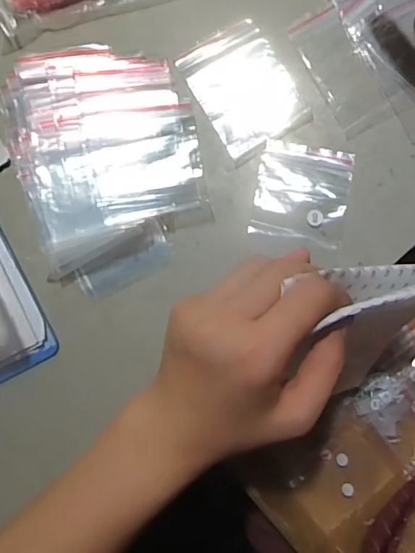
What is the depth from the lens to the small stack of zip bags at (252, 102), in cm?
31.5
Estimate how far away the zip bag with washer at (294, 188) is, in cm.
31.0
